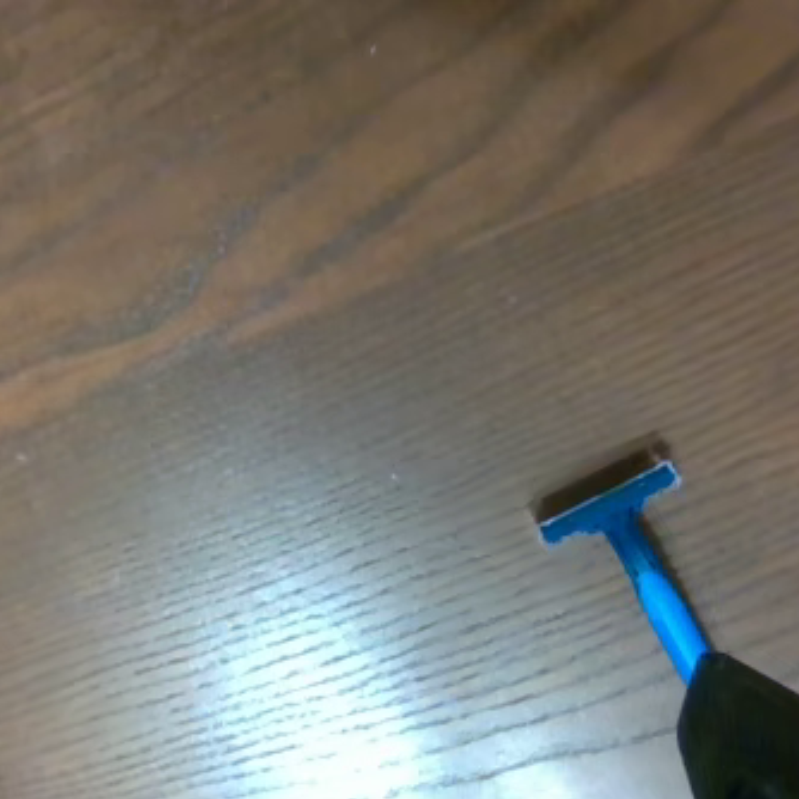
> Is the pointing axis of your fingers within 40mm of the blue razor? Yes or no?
no
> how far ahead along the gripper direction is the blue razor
Approx. 126mm.
